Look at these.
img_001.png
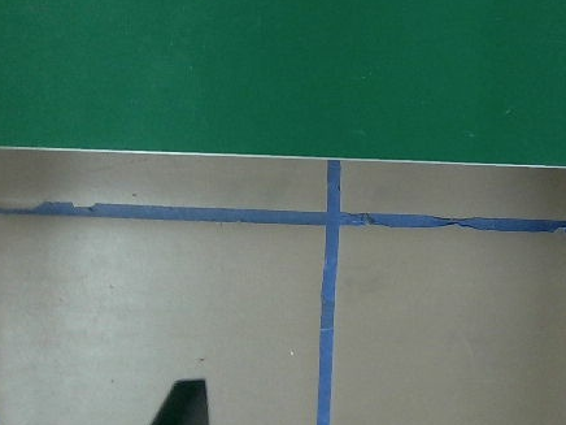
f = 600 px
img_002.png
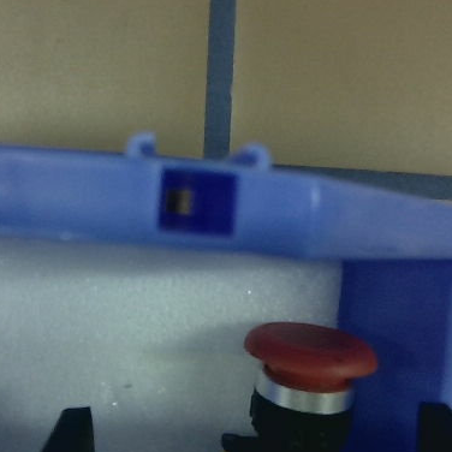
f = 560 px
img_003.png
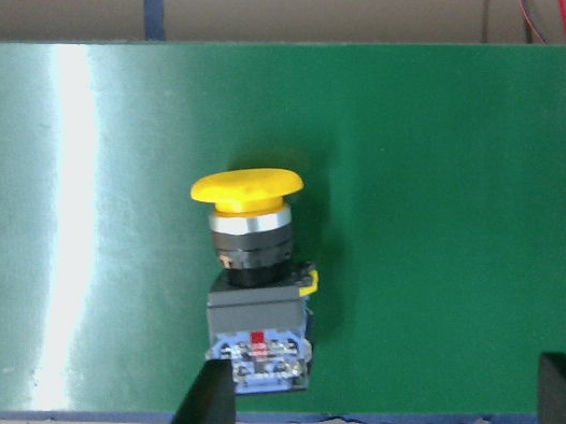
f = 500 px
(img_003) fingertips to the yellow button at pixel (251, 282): 5.3 centimetres.
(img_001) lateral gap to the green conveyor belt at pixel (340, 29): Left 1.4 centimetres.
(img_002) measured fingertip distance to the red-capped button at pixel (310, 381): 2.1 centimetres.
